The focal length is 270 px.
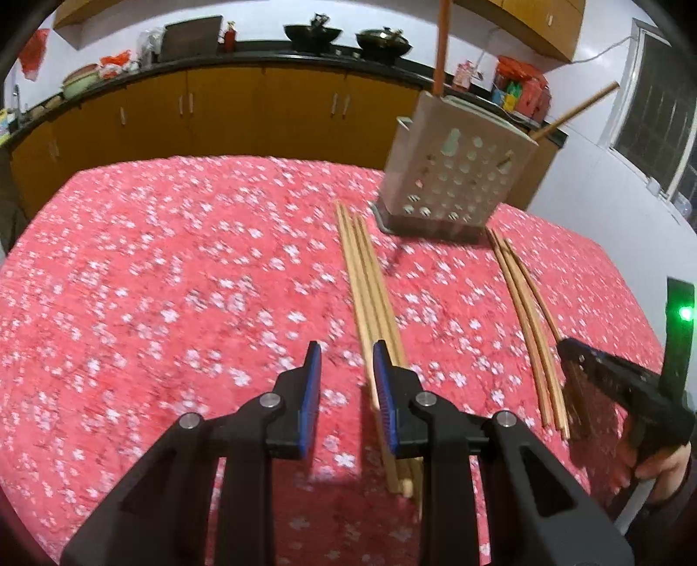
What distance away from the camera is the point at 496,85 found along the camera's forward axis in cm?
133.3

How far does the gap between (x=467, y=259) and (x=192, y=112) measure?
4.500 ft

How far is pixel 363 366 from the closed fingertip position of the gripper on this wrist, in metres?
0.041

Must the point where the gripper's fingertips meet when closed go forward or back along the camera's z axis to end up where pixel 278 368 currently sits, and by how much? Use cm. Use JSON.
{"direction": "forward", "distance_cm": 2.2}

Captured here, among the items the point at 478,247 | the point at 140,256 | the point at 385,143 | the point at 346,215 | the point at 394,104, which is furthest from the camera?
the point at 385,143

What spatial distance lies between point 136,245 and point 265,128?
1194 millimetres

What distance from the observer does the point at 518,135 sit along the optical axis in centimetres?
17.9

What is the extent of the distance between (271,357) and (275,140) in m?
1.310

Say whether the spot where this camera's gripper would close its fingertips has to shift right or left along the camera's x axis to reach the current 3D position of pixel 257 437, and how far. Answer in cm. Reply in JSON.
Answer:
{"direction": "left", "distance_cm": 2.5}

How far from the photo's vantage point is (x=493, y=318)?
216mm

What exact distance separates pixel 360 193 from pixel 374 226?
0.061 meters

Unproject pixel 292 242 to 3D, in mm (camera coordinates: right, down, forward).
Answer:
(-48, -36, 228)

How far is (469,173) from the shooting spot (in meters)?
0.215

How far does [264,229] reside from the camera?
23.3 cm

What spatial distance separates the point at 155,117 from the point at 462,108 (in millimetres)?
1461

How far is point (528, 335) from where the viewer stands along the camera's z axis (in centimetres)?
20.8

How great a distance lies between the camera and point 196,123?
3.249 ft

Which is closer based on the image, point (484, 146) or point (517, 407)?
point (517, 407)

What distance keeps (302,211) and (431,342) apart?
17.5 cm

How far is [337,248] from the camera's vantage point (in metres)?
0.235

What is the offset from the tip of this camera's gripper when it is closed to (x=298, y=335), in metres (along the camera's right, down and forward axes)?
(-0.032, -0.002, 0.041)

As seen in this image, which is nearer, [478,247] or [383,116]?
[478,247]

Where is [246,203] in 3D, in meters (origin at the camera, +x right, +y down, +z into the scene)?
(-0.104, -0.082, 0.253)

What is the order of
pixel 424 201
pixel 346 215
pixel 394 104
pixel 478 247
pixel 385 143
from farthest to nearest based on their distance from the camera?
1. pixel 385 143
2. pixel 394 104
3. pixel 478 247
4. pixel 346 215
5. pixel 424 201

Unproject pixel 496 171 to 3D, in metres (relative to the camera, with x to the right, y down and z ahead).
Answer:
(0.145, -0.110, 0.215)

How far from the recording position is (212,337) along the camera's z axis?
0.155 meters

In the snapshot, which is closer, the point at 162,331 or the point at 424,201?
the point at 162,331
